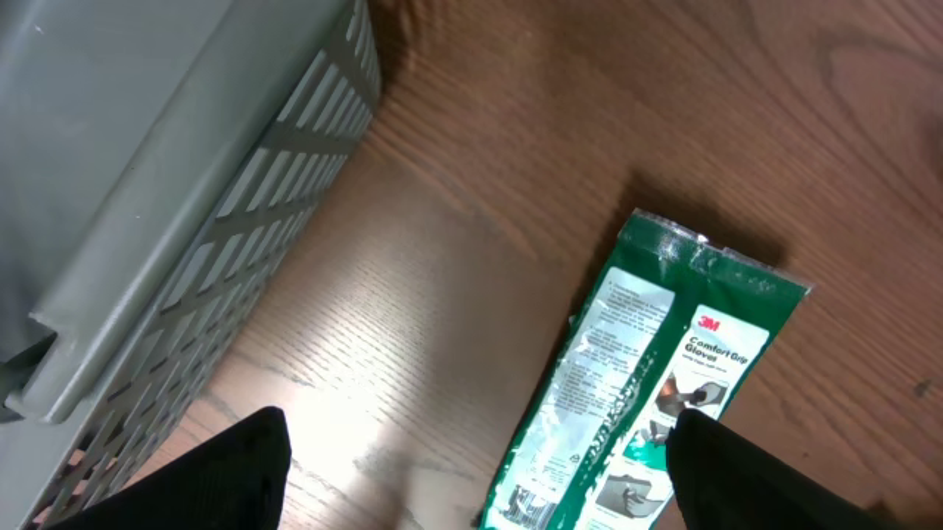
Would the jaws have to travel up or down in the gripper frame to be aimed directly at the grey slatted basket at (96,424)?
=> You'd move down.
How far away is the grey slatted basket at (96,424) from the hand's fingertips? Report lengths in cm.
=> 16.4cm from the fingertips.
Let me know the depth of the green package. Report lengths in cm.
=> Estimated at 34.2cm.
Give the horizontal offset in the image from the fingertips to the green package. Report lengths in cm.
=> For the green package: 15.3cm to the right.
